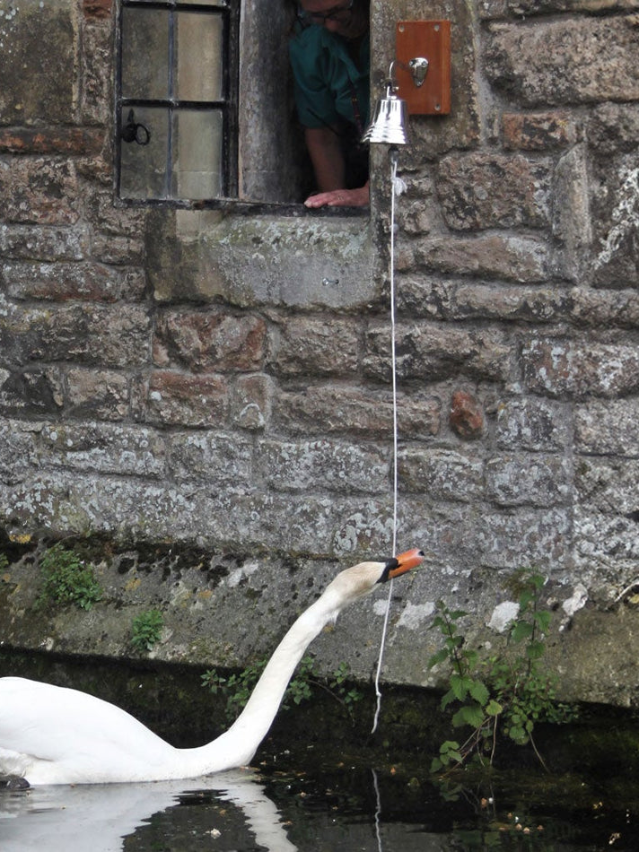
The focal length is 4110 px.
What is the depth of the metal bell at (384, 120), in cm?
1370.3
